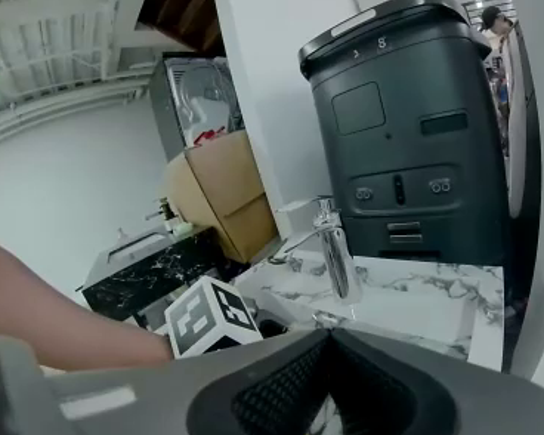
Which one is farther, camera-wise: the spot at (354,49) or the spot at (413,89)?
The spot at (354,49)

In this image, which is closer: the black appliance near (417,127) or the spot at (461,312)?
The spot at (461,312)

Tell me if the spot at (155,175) is nearer to the camera than 150 cm.
No

From this vantage point, how far off is the spot at (392,225)?
59.2 cm

The spot at (327,191) vs the spot at (419,142): is the first one farther from the camera?
Yes

I'd like to know the distance between the spot at (327,191) and the black appliance near (417,127).
52.3 cm

